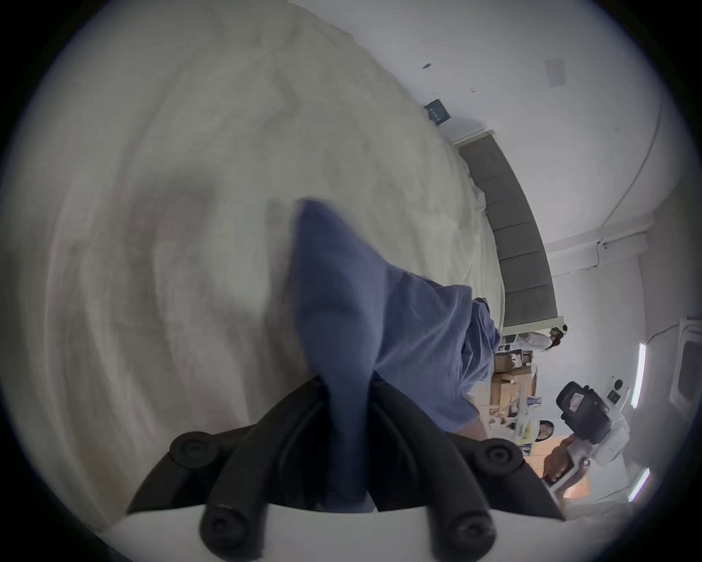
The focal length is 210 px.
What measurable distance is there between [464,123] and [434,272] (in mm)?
1349

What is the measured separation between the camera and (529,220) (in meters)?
0.75

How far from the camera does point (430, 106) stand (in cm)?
83.5

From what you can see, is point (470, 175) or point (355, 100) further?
point (470, 175)

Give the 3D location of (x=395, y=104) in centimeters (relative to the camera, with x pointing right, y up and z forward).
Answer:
(9.1, 37.1, 32.3)

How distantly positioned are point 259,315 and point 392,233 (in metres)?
0.13

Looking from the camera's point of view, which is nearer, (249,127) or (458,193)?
(249,127)

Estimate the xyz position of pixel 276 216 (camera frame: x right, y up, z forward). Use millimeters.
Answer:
(-36, 32, 93)

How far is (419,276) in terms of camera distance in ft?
0.64

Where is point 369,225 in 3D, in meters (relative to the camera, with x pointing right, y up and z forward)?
(0.013, 0.041, 0.149)

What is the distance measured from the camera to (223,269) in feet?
0.23

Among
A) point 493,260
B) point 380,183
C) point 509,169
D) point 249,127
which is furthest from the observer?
point 509,169

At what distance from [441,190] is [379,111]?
19.0 centimetres

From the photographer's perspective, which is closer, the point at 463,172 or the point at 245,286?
the point at 245,286

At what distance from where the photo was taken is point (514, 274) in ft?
2.62

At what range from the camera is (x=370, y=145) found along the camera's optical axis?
181 mm

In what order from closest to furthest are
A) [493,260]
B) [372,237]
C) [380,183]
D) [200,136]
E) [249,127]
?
[200,136] < [249,127] < [372,237] < [380,183] < [493,260]

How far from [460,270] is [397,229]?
20.5cm

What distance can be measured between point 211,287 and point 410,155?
317 mm

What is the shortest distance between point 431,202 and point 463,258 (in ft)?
0.46

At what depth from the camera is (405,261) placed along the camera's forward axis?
0.589 feet

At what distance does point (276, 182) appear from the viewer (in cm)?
9.6

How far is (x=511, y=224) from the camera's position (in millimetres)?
819
